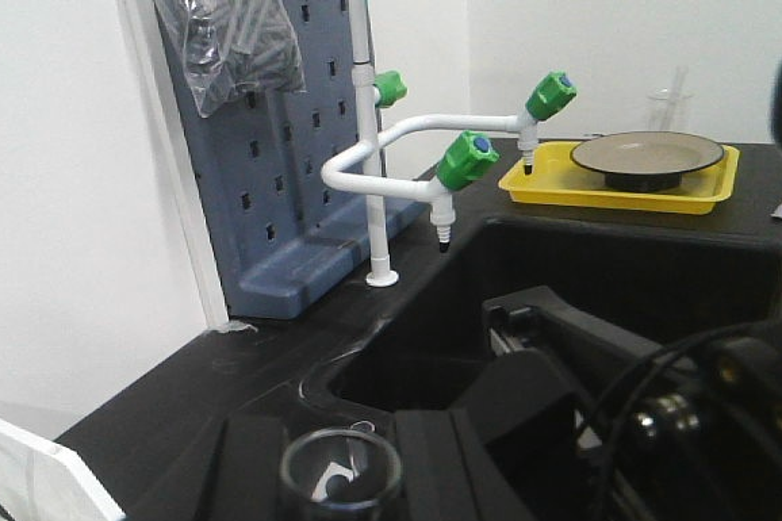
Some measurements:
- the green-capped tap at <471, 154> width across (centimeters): 4.1
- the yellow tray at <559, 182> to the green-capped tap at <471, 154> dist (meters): 0.571
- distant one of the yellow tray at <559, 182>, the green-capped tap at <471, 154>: yellow tray
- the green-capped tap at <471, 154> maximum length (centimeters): 5.9
